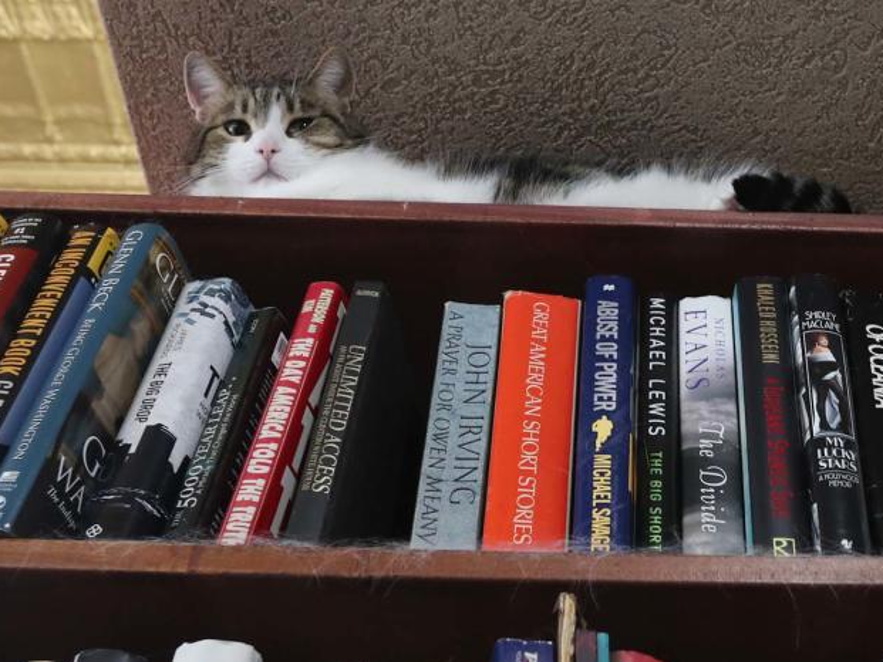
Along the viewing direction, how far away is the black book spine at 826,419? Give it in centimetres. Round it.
The depth is 132 centimetres.
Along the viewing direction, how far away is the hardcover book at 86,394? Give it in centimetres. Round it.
The depth is 131 centimetres.
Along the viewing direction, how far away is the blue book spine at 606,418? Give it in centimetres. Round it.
The depth is 133 centimetres.
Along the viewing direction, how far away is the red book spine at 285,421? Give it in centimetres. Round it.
The depth is 132 centimetres.
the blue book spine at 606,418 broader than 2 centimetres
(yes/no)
Yes.
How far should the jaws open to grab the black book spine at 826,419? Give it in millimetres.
Best guess: 39 millimetres.
